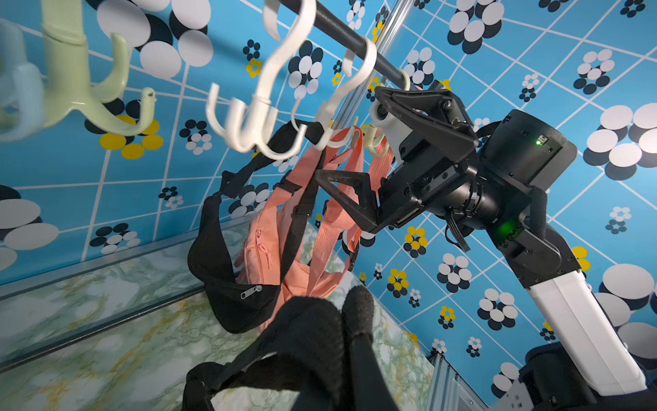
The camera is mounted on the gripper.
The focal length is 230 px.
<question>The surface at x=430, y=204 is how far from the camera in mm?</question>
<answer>About 220 mm.</answer>
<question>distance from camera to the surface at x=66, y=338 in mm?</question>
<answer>376 mm or so.</answer>
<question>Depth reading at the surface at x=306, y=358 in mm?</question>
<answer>Its depth is about 68 mm.</answer>
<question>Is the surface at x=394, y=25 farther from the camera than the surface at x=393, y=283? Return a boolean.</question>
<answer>False</answer>
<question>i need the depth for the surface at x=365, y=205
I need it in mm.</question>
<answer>Its depth is about 251 mm.</answer>
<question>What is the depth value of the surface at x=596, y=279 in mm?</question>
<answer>Around 550 mm.</answer>
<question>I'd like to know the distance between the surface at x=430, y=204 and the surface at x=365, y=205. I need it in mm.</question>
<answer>Around 66 mm.</answer>
